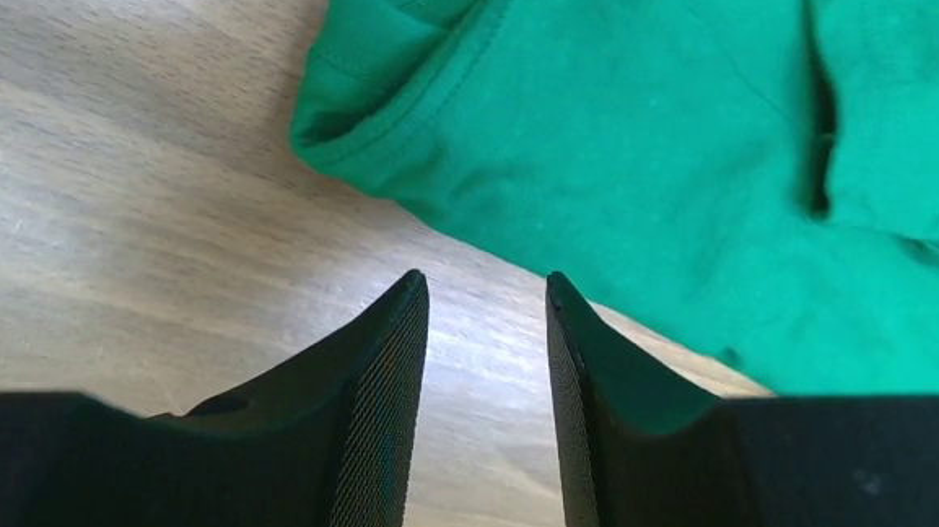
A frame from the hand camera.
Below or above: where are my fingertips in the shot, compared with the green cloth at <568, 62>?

below

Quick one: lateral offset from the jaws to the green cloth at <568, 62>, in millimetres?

22 millimetres to the right

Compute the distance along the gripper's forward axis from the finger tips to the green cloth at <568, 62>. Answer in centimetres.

5.9 centimetres

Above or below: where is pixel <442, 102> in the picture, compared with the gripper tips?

above

